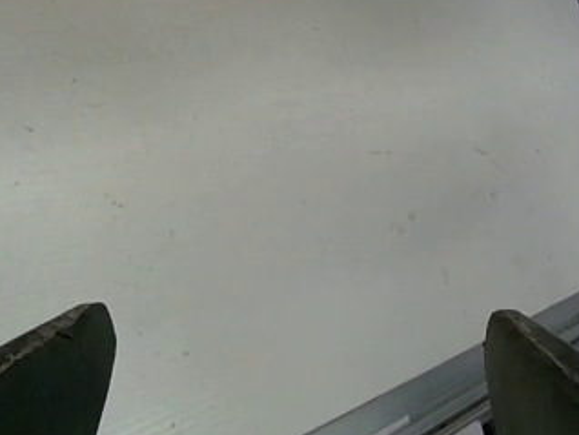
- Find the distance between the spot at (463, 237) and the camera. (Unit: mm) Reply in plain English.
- About 540 millimeters.
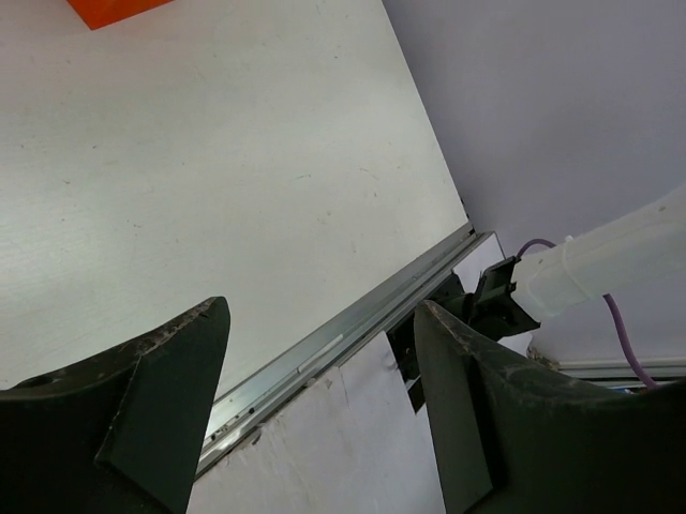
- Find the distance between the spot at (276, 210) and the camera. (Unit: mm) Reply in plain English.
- About 436 millimeters.
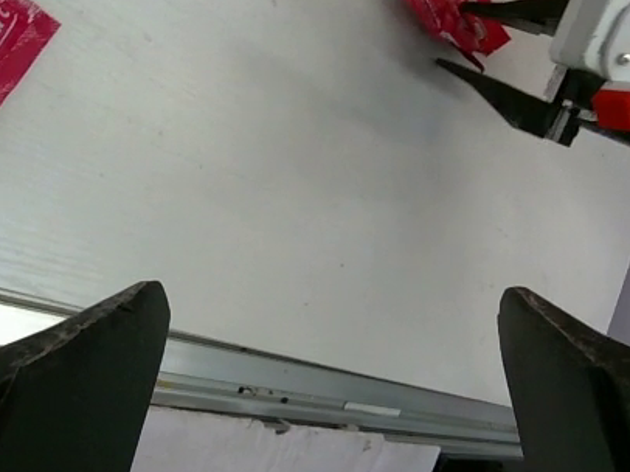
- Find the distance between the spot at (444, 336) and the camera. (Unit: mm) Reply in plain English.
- About 524 millimeters.
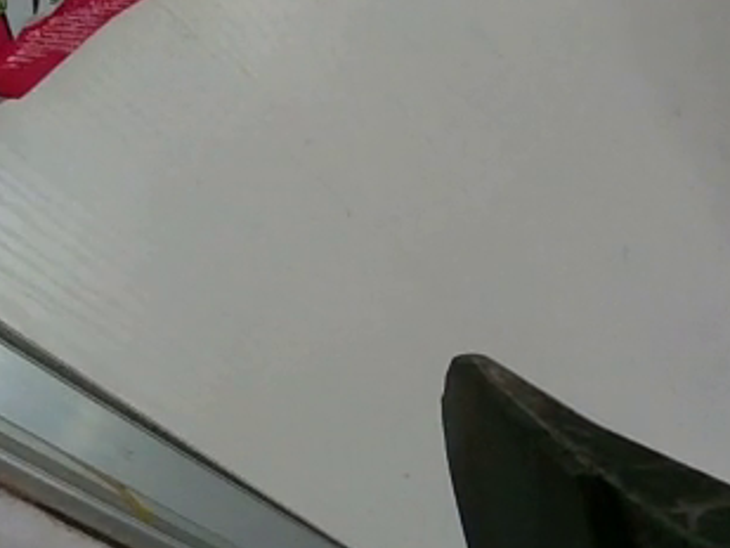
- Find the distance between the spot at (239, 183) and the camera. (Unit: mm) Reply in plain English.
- About 259 millimeters.
